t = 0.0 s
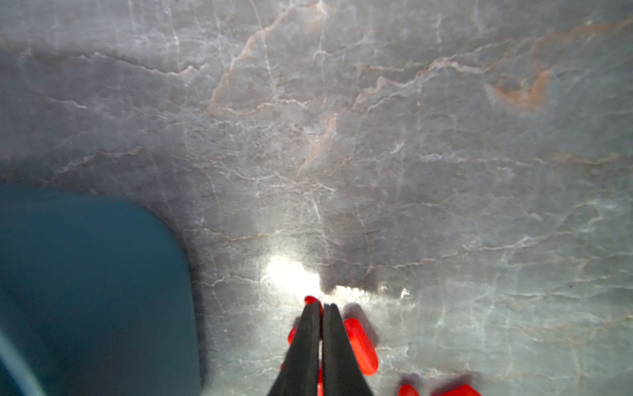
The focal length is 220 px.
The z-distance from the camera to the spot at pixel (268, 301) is 118 millimeters.
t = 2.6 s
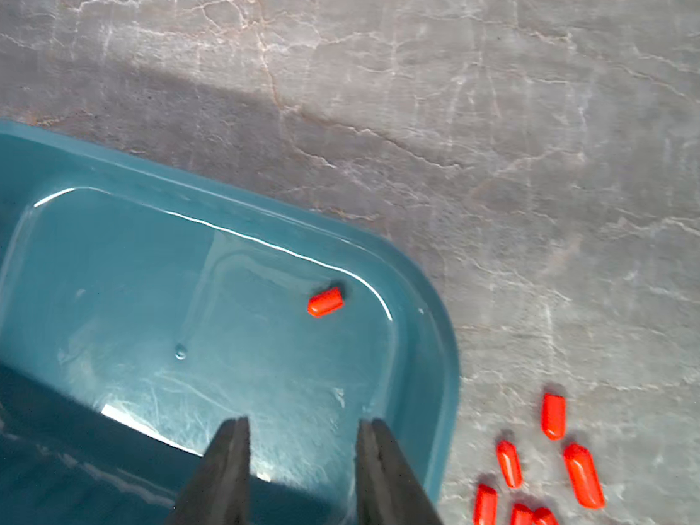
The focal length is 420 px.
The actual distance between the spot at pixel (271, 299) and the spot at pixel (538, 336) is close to 133 millimeters.
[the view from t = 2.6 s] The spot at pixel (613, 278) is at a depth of 228 millimeters.
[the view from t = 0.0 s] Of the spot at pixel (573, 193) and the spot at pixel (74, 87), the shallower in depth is the spot at pixel (573, 193).
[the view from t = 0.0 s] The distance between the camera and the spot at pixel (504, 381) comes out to 105 millimeters.
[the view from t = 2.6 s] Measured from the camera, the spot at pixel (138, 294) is 220 millimeters away.
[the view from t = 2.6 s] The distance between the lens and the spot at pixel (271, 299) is 221 millimeters.
